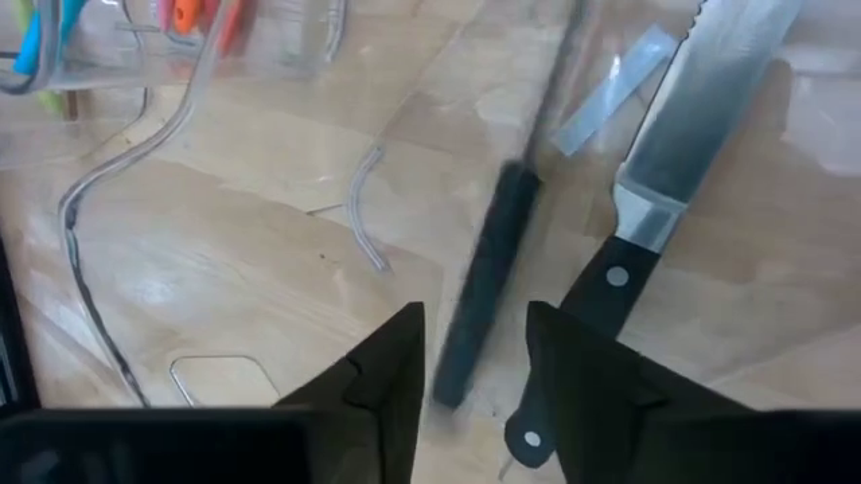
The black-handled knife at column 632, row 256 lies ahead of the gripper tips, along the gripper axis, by 2.2 cm.
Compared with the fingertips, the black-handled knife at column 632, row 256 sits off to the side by 4.8 cm right.
